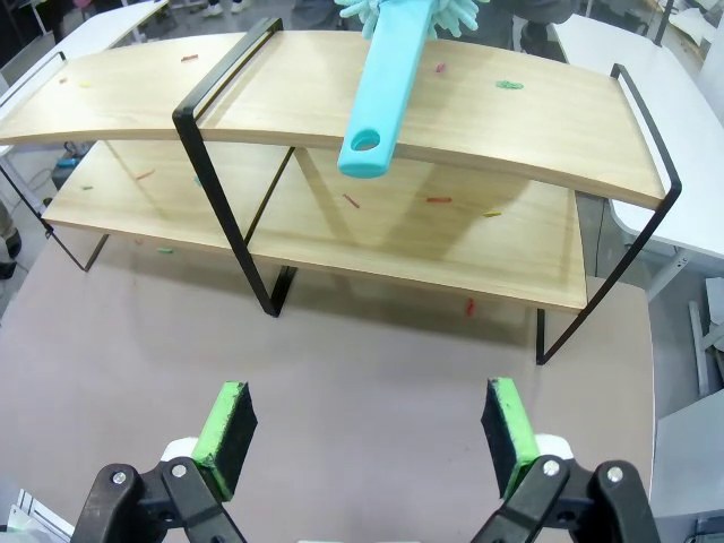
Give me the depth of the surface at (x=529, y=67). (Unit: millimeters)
352
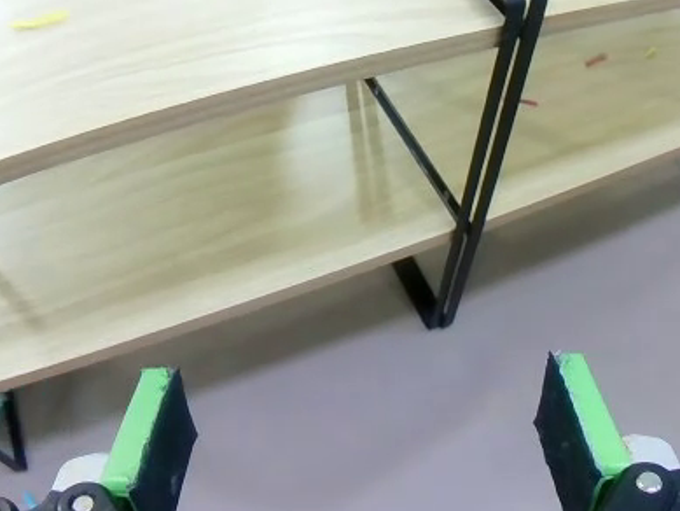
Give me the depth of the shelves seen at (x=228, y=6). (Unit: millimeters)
308
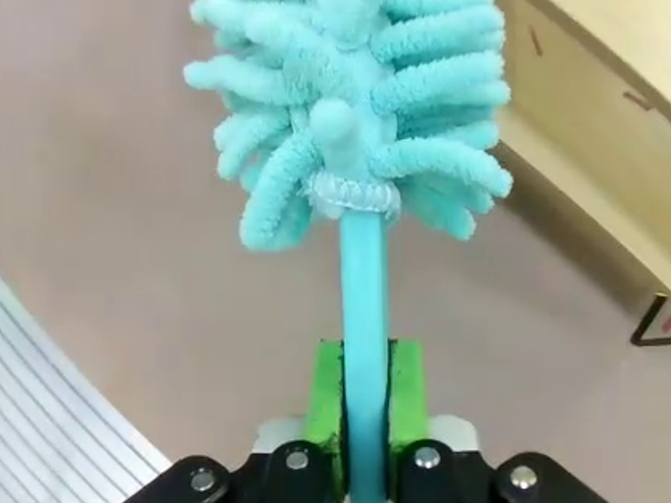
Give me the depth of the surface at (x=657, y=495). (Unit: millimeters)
558
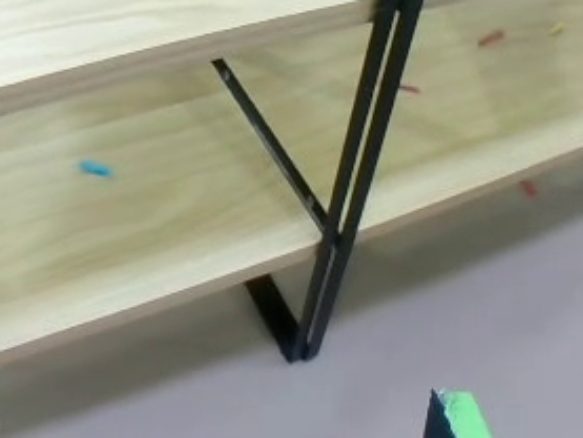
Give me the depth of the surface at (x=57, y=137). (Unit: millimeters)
486
